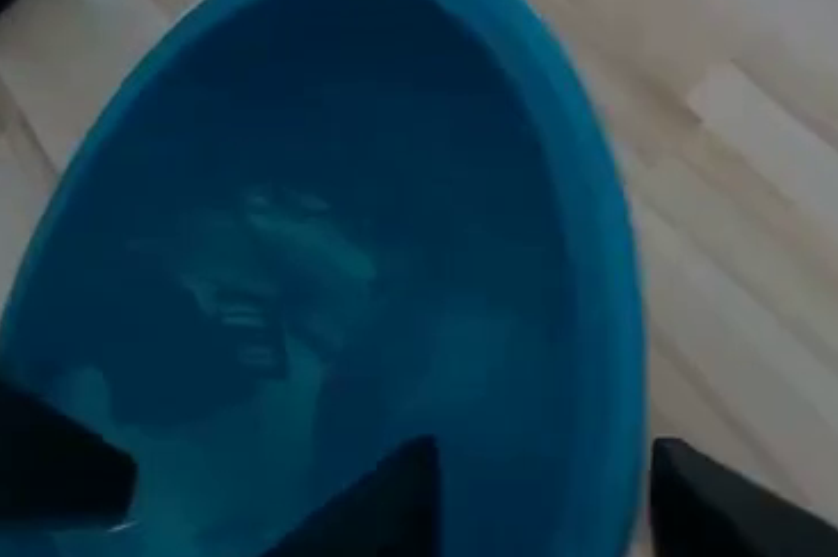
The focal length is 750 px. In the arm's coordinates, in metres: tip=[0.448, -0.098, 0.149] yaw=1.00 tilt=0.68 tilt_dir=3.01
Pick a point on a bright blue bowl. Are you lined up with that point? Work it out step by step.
Bright blue bowl: at (327, 277)
Going straight down, the gripper lands at: (651, 496)
Offset right in the picture: about -0.059 m
Offset up in the picture: about 0.046 m
Picture right, in the arm's axes = (cos(yaw), sin(yaw)) = (cos(1.00), sin(1.00)) = (0.540, 0.841)
Picture up, in the arm's axes = (-sin(yaw), cos(yaw)) = (-0.841, 0.540)
Move = offset right * picture right + offset up * picture up = -0.059 * (0.540, 0.841) + 0.046 * (-0.841, 0.540) = (-0.071, -0.025) m
Goal = tip + move = (0.448, -0.098) + (-0.071, -0.025) = (0.377, -0.123) m
Distance to move = sqrt((-0.071)^2 + (-0.025)^2) = 0.075 m
Lined up (within 0.02 m)? 0.075 >= 0.02, so no
